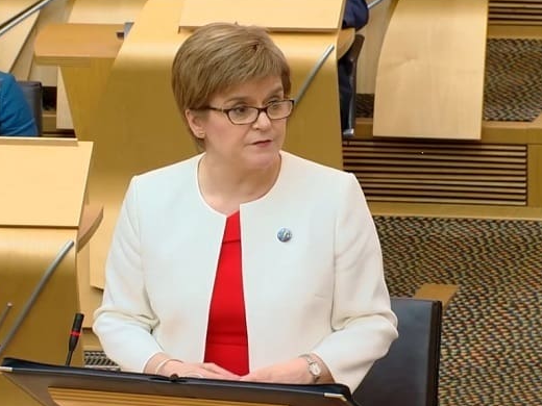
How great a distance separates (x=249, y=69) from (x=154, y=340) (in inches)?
22.6

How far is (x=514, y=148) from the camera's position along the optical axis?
36.6ft

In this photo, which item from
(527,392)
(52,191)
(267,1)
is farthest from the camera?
(267,1)

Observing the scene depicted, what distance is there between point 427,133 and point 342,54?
4.15ft

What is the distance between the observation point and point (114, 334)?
5391 mm

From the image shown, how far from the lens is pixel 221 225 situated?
5.35m

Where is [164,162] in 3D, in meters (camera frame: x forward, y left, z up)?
(9.67, 0.33, 0.12)

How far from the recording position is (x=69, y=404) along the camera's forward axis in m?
4.61

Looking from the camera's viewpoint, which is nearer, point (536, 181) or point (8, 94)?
point (8, 94)

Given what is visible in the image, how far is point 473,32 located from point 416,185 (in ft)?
2.02

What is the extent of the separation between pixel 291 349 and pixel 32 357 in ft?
4.26

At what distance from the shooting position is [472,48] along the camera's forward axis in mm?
11411

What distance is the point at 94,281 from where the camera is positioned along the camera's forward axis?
938 centimetres

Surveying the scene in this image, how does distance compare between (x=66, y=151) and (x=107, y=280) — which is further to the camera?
(x=66, y=151)

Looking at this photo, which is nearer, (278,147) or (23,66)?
(278,147)

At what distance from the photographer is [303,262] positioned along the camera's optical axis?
5.26 meters

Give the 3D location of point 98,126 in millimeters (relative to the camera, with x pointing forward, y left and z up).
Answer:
(9704, 533, 237)

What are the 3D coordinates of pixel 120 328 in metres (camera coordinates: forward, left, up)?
(5.40, 0.26, -0.22)

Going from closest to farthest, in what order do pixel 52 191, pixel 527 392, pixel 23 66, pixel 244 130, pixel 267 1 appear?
pixel 244 130 → pixel 52 191 → pixel 527 392 → pixel 267 1 → pixel 23 66

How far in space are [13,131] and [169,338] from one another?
303 cm

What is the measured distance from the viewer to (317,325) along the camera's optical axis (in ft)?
17.4

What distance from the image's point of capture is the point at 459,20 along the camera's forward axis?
11.6 meters

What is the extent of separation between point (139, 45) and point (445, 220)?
75.2 inches
